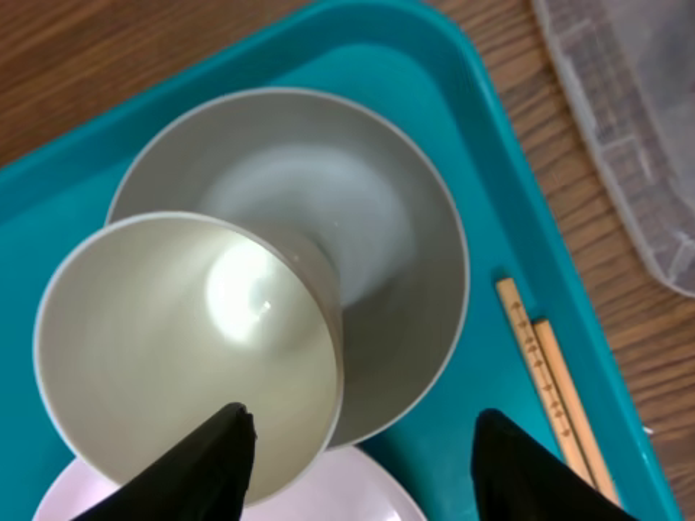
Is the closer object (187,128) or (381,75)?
(187,128)

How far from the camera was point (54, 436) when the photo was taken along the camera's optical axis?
22.0cm

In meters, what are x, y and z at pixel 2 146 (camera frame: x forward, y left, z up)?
(0.208, 0.150, 0.049)

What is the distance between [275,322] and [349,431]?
0.189 ft

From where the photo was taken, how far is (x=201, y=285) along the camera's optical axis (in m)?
0.189

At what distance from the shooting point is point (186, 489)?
6.3 cm

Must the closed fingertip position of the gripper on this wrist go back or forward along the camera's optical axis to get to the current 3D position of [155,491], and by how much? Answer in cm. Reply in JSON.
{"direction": "back", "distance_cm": 3.4}

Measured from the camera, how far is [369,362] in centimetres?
17.6

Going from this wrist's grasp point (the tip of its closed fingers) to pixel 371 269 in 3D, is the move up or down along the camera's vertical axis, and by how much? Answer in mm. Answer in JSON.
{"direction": "up", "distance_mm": 30}

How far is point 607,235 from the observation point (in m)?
0.188

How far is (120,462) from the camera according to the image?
0.123 m

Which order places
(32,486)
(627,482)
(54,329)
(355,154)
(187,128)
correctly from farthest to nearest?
(32,486)
(627,482)
(355,154)
(187,128)
(54,329)

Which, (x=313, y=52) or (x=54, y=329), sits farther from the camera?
(x=313, y=52)

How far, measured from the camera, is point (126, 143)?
19.5 cm

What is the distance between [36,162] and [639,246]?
0.243 meters

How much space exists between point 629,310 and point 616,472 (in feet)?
0.228

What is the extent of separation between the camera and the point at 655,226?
18.3cm

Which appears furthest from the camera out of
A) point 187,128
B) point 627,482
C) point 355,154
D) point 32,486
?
point 32,486

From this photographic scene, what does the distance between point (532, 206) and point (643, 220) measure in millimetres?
50

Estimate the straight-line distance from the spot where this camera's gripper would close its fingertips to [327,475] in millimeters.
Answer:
115

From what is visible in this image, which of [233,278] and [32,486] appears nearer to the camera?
[233,278]

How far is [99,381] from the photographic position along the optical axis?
0.423 ft

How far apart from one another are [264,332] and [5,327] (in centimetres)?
12.1

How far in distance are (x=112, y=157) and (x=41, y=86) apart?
45 millimetres

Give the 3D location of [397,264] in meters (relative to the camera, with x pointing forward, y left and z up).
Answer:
(0.180, -0.019, -0.001)

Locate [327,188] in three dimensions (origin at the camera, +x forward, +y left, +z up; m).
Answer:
(0.182, 0.007, 0.028)

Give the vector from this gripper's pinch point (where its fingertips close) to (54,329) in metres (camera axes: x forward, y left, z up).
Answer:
(0.022, 0.074, 0.017)
